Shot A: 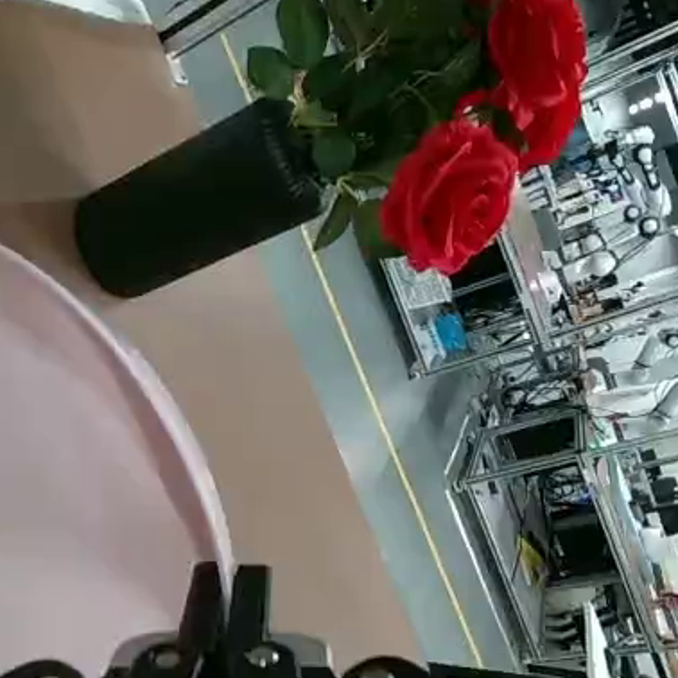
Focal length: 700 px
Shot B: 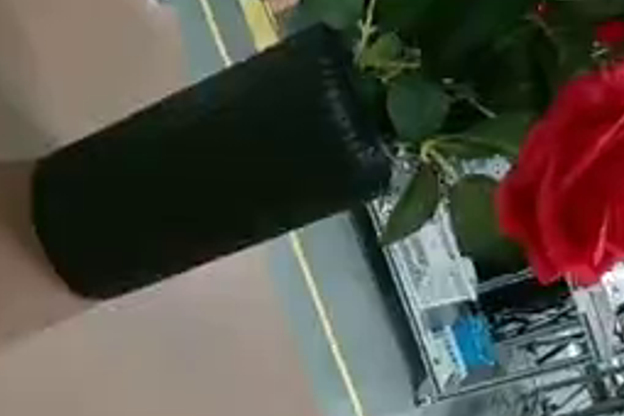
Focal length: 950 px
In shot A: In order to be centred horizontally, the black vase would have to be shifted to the right.
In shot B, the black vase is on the left.
